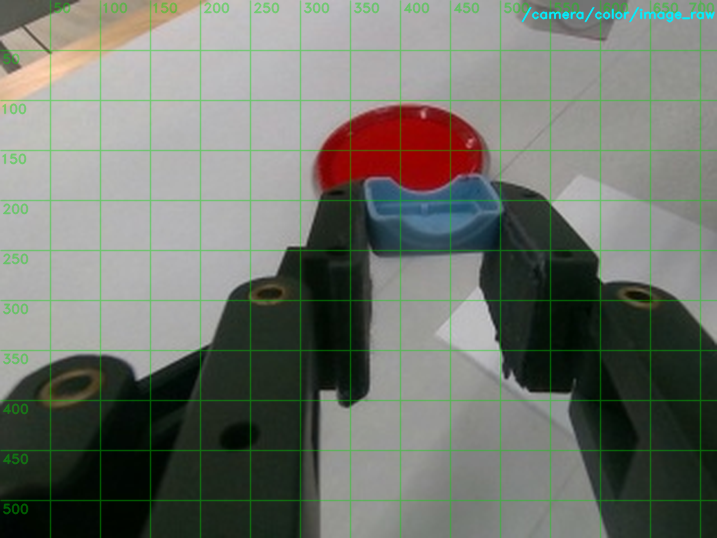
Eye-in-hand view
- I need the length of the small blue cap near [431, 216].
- 0.023m.
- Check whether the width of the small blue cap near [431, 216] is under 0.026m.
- Yes.
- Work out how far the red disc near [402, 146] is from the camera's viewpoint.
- 0.228m.
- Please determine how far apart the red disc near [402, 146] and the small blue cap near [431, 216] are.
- 0.149m.
